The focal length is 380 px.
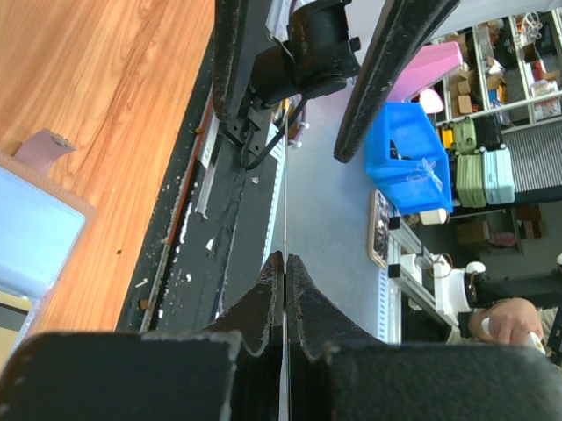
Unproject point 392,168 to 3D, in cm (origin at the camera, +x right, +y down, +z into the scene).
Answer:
(21.5, -8.0, 72.6)

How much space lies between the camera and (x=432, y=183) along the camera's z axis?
0.74 meters

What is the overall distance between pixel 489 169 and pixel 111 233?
417.1 centimetres

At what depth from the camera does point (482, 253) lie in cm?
482.7

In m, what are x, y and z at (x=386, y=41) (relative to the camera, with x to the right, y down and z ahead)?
(0.027, -0.044, 0.097)

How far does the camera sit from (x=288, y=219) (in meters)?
0.50

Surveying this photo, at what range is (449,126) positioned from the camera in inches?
169.68

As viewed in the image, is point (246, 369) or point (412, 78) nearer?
point (246, 369)

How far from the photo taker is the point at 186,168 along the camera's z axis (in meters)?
0.38

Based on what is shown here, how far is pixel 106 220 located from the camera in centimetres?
29.9

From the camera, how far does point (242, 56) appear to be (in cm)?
10.7

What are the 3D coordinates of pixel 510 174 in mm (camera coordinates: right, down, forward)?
(2296, -365, 3726)

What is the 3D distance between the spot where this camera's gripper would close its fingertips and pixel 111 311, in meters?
0.20

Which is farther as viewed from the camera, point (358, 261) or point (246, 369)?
point (358, 261)

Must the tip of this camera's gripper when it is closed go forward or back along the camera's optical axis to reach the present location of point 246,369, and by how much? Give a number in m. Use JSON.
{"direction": "back", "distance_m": 0.108}

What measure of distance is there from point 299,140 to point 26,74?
1.167ft

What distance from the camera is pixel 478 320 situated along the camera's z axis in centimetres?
88.7

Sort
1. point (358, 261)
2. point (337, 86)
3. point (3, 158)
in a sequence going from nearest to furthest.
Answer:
point (3, 158), point (337, 86), point (358, 261)

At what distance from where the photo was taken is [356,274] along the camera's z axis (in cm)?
64.8

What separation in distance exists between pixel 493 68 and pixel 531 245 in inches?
83.54

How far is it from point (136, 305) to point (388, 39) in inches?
11.34

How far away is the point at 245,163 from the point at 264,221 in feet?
0.24

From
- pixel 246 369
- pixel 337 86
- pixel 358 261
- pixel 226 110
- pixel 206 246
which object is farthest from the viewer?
pixel 358 261

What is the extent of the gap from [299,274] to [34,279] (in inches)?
8.21

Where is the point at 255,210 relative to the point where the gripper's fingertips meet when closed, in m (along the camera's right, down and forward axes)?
(-0.032, -0.019, 0.298)

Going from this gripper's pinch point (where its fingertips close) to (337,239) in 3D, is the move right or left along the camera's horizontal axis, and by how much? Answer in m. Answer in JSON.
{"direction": "right", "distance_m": 0.090}

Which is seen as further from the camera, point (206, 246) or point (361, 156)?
point (361, 156)
